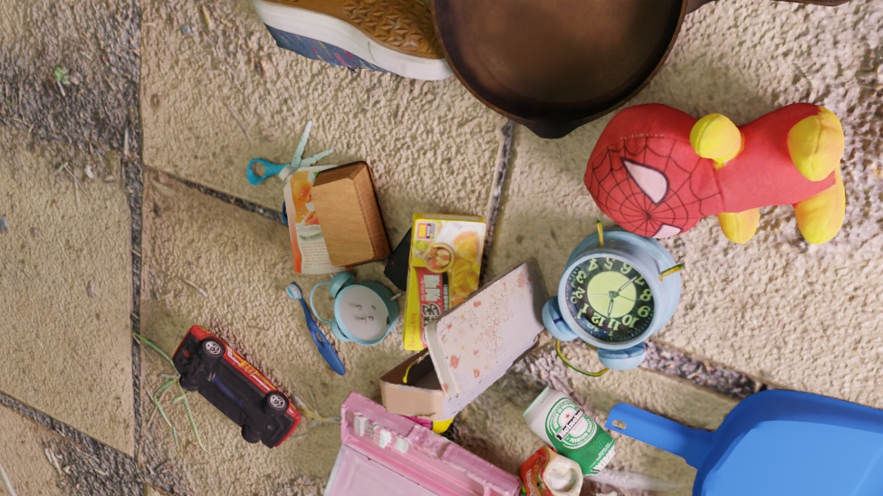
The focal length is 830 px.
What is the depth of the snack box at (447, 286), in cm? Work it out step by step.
Opposite edges: (434, 214), (422, 350)
Actual span ~ 14.7 cm
Span in the image = sqrt((434 - 422)**2 + (350 - 214)**2) = 137 px
Distance = focal length * actual span / span in the image = 830 * 14.7 / 137 = 89.1 cm
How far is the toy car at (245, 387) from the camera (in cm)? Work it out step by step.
Opposite edges: (179, 344), (290, 436)
Actual span ~ 19.2 cm
Span in the image = sqrt((290 - 179)**2 + (436 - 344)**2) = 144 px
Distance = focal length * actual span / span in the image = 830 * 19.2 / 144 = 110.7 cm
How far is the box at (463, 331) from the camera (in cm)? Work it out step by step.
Opposite edges: (386, 410), (542, 277)
Actual span ~ 20.0 cm
Span in the image = sqrt((542 - 386)**2 + (410 - 277)**2) = 205 px
Distance = focal length * actual span / span in the image = 830 * 20.0 / 205 = 81.0 cm
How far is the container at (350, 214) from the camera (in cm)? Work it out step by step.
Opposite edges: (336, 166), (362, 264)
Actual span ~ 11.2 cm
Span in the image = sqrt((362 - 336)**2 + (264 - 166)**2) = 101 px
Distance = focal length * actual span / span in the image = 830 * 11.2 / 101 = 92.0 cm
